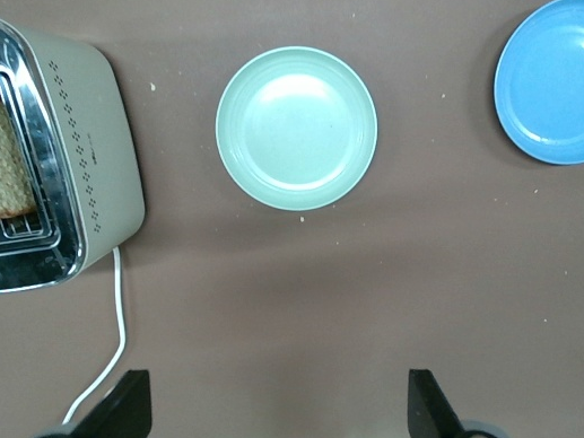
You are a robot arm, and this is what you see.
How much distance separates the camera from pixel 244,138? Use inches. About 21.9 in from the camera.
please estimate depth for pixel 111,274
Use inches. Looks like 24.4 in.
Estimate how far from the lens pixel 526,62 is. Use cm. The depth is 51.8 cm.
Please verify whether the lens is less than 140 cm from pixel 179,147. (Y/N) Y
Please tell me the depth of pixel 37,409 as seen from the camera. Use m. I'd say 0.682 m.
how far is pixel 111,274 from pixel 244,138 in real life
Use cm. My estimate is 27.1 cm.
